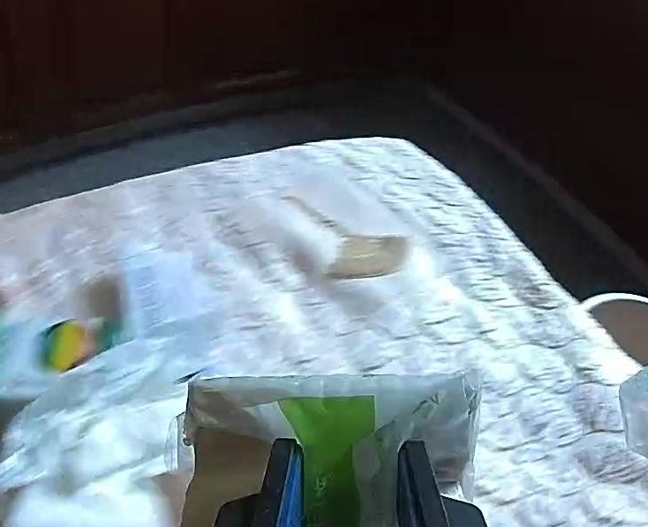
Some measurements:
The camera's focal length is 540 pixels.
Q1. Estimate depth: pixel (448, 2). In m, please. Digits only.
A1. 1.56

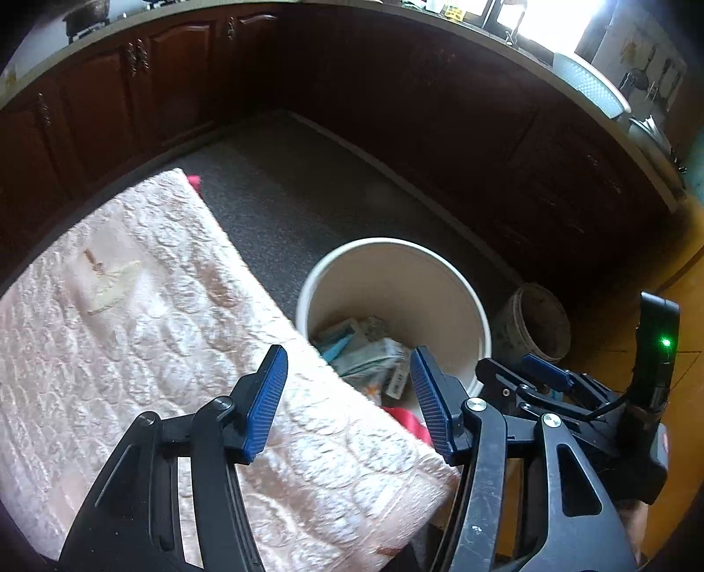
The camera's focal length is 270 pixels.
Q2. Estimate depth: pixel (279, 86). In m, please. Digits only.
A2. 1.17

